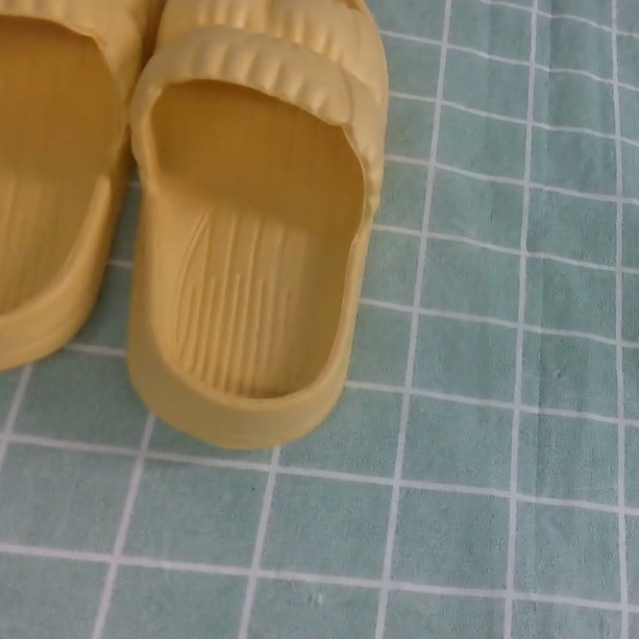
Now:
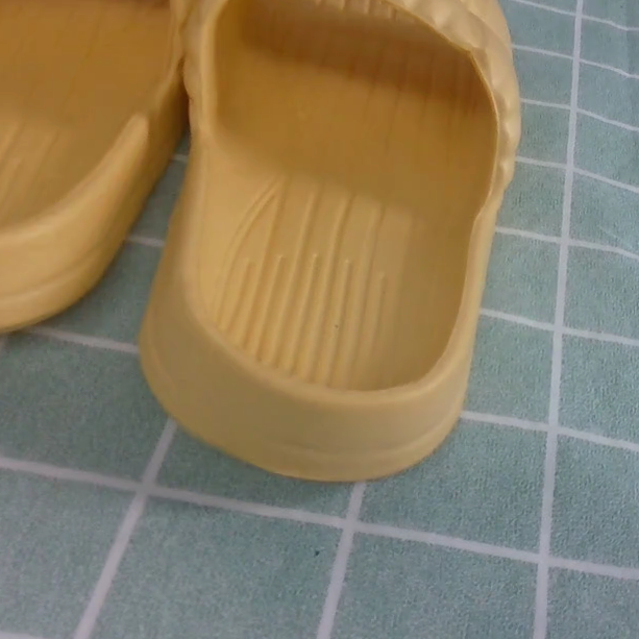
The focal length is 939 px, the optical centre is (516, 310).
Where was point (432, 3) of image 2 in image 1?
[310, 90]
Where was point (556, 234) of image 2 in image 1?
[418, 227]
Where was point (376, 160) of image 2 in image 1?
[281, 183]
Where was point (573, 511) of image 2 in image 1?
[417, 448]
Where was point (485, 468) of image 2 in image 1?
[360, 423]
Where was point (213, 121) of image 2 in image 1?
[157, 181]
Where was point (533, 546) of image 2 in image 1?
[390, 474]
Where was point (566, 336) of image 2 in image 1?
[421, 315]
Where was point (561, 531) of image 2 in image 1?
[409, 462]
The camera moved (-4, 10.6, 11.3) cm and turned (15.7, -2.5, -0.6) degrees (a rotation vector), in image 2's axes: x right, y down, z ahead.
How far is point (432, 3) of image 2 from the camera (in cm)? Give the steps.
Same point in image 1: (310, 90)
Lens distortion: small
With the camera's turn undone = (310, 90) rotated by (-15.7, 2.5, 0.6) degrees = (358, 350)
Shift in y = 350 − 3 = 347 px
Pixels from centre = 350 − 310 = 40 px
Depth = (focal length × move down − pixels from centre × move ahead) / shift = (939 × 10.6 − 40 × 11.3) / 347 = (9953.4 − 452) / 347 = 9501.4 / 347 = 27.4 cm
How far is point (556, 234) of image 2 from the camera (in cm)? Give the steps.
Same point in image 1: (418, 227)
Lens distortion: small
With the camera's turn undone = (418, 227) rotated by (-15.7, 2.5, 0.6) degrees = (458, 486)
Shift in y = 486 − 234 = 252 px
Pixels from centre = 486 − 310 = 176 px
Depth = (focal length × move down − pixels from centre × move ahead) / shift = (939 × 10.6 − 176 × 11.3) / 252 = (9953.4 − 1988.8) / 252 = 7964.6 / 252 = 31.6 cm
